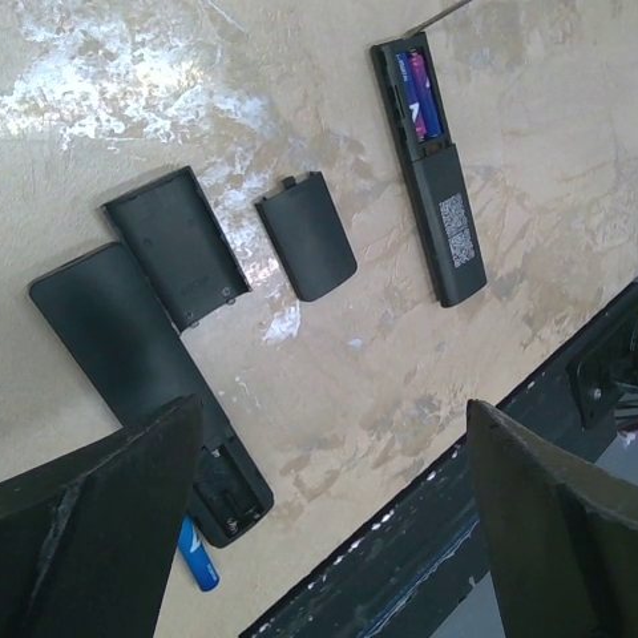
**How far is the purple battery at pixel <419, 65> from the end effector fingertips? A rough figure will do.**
around 0.21 meters

